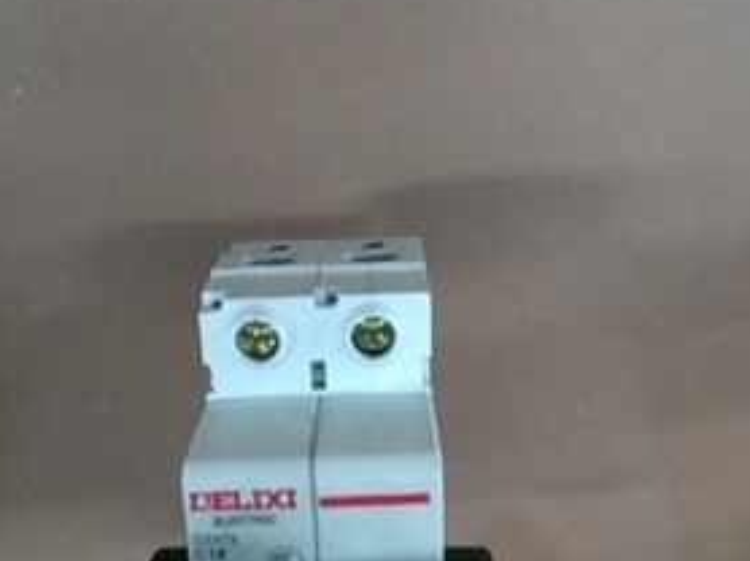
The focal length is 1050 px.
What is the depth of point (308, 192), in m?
0.23
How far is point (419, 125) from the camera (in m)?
0.22
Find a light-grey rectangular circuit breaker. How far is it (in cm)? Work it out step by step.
Position in the image: (319, 465)
Endpoints: (182, 507), (443, 501)
Apparent size = √((443 - 182)² + (507 - 501)²) = 261 px
Physical size ≈ 3.7 cm
Depth = focal length × physical size / apparent size = 1050 × 3.7 / 261 = 14.9 cm
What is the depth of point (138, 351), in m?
0.24
